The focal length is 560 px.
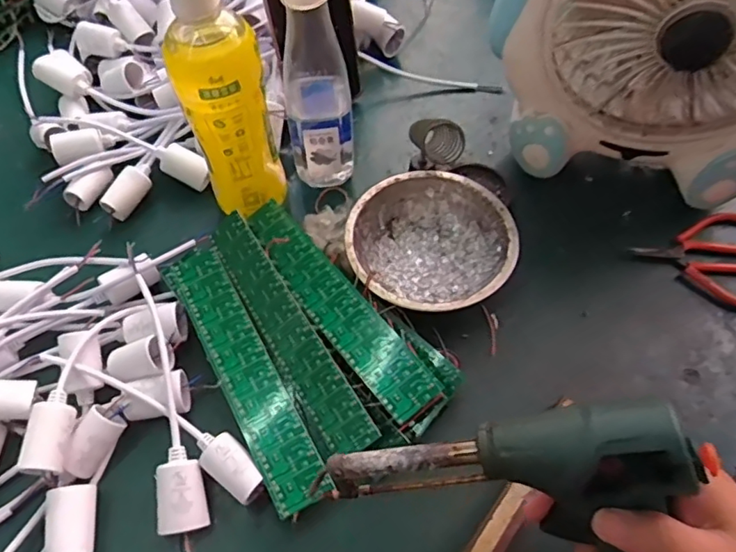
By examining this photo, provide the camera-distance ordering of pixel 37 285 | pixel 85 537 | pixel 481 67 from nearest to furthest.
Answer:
pixel 85 537, pixel 37 285, pixel 481 67

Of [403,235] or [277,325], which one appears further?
[403,235]

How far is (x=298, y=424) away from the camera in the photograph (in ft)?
1.207

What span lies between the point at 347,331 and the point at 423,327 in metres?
0.060

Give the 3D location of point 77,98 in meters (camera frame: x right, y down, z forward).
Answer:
(-0.293, -0.178, 0.539)

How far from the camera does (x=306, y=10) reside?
378 mm

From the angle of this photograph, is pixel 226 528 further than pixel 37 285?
No

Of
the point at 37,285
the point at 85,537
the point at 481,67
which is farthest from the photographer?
the point at 481,67

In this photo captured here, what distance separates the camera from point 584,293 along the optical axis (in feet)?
1.496

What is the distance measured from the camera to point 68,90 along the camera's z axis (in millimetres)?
531

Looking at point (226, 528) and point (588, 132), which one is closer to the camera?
point (226, 528)

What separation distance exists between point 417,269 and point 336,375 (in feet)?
0.412

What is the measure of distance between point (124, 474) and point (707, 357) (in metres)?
0.426

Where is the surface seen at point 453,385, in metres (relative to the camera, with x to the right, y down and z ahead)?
(0.058, 0.077, 0.395)

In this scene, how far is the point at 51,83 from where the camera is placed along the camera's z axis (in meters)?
0.527

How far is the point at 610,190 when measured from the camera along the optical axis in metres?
0.505

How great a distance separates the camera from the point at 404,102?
1.867ft

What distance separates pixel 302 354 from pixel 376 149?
0.233 m

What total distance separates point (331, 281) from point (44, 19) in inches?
20.48

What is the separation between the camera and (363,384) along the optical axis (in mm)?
380

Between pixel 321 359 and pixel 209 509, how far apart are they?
0.124 metres

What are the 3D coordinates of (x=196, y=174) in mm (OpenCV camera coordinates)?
(-157, -92, 496)

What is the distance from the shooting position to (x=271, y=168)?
465 millimetres
